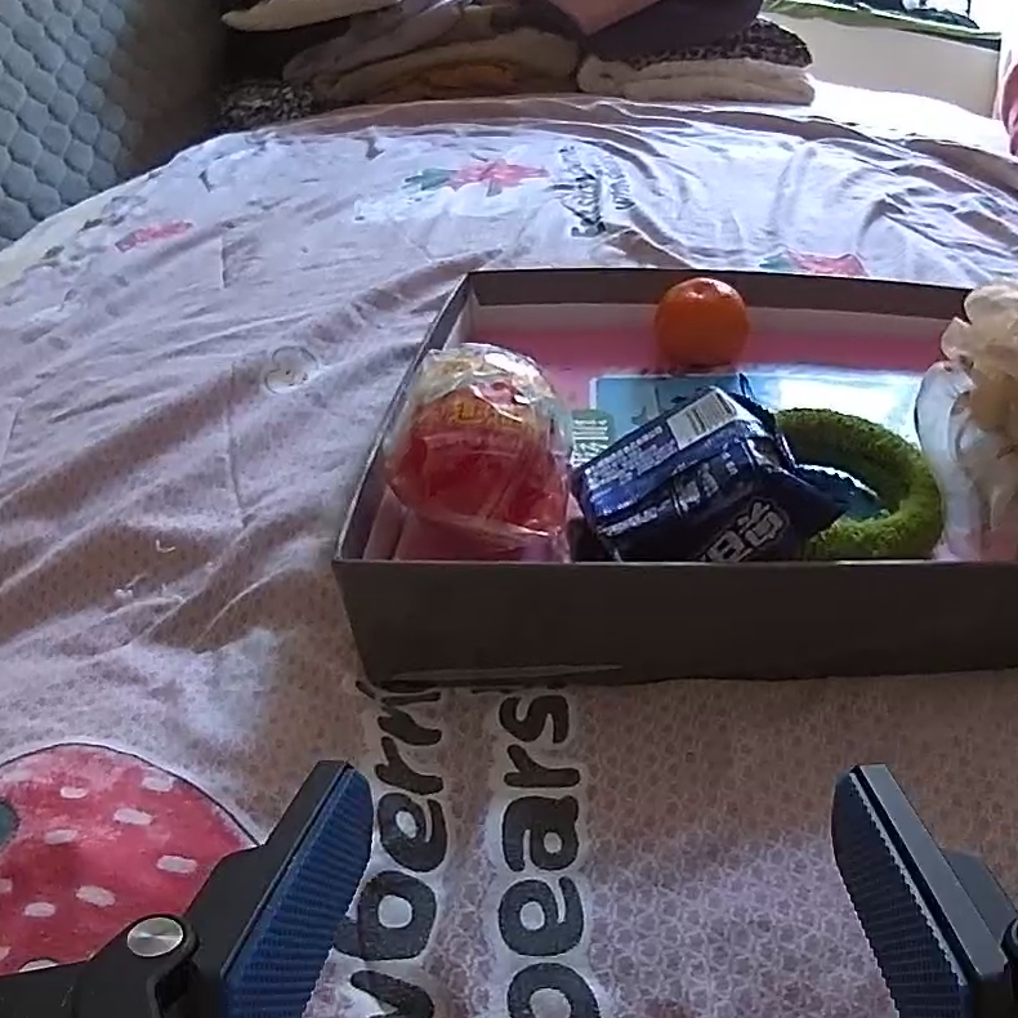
### Scanning the photo from its left edge to its right, does the centre come after or before the dark blue snack packet at (704, 482)?
Before

### Suppose a robot must pull the small toy at (704, 320), not push it, so it lines up with the image centre. Which side of the small toy at (704, 320) should the gripper hold, right or left?
Left

